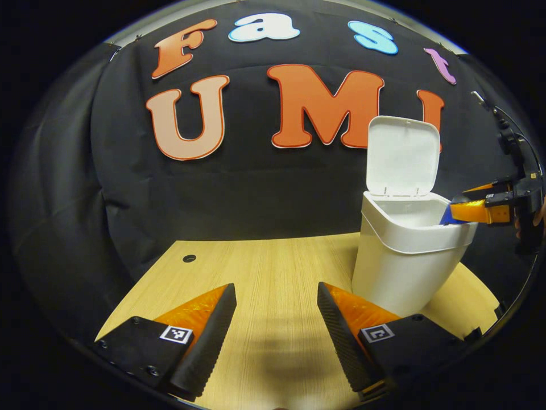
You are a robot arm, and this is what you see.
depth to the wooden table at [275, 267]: 0.555 metres
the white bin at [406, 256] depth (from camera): 0.207 metres
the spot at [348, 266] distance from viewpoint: 0.517 metres
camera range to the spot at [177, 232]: 0.651 metres
